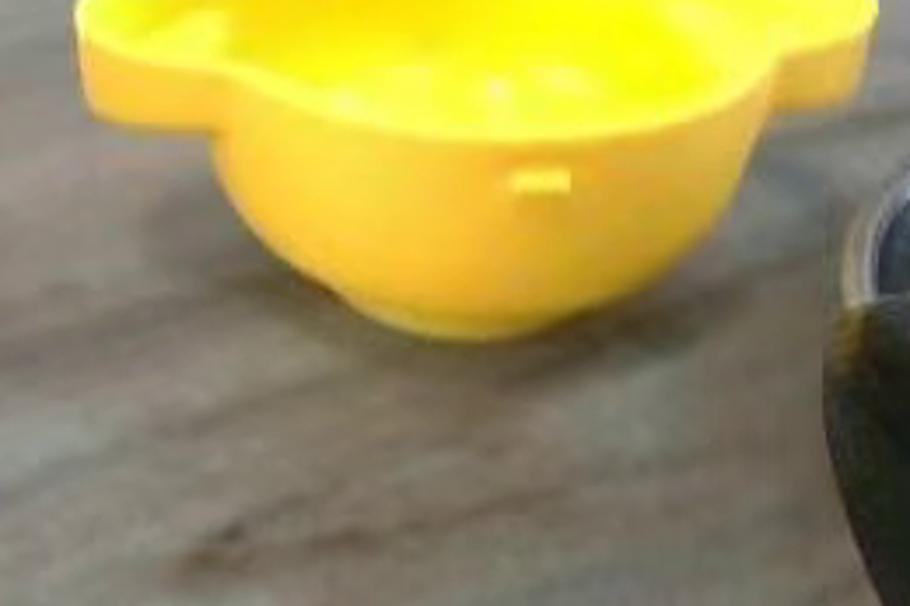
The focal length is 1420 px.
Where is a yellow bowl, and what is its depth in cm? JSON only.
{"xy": [460, 33], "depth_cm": 30.0}
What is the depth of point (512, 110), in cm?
29.3
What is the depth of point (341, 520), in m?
0.225
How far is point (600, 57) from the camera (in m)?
0.287
